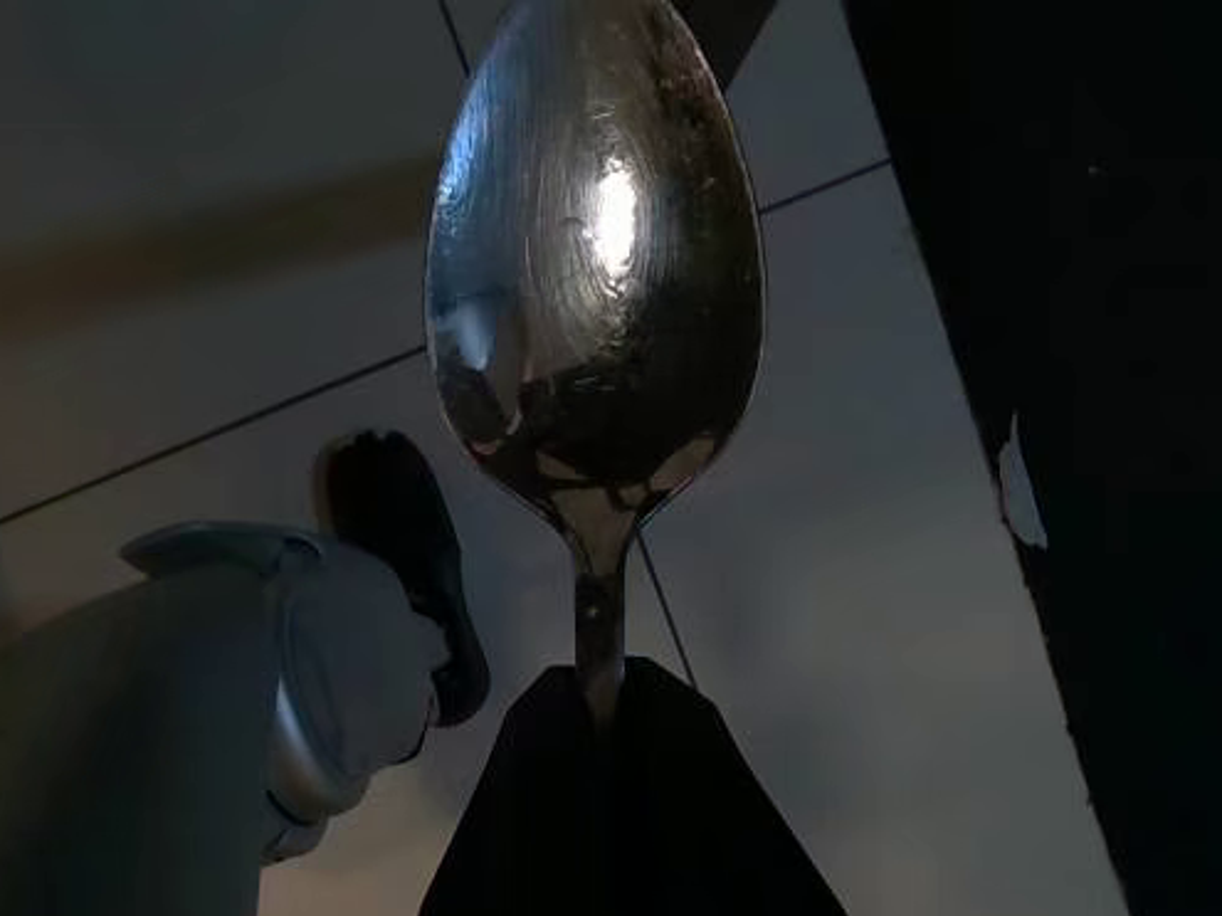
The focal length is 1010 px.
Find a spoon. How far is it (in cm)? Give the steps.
Location: (598, 245)
Endpoints: (435, 365), (754, 365)
Span in pixels = 754 - 435 = 319 px
True span: about 3.6 cm
Distance = focal length * true span / span in pixels = 1010 * 3.6 / 319 = 11.4 cm
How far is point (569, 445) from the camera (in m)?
0.110
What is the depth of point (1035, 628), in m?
0.625
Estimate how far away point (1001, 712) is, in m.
0.635
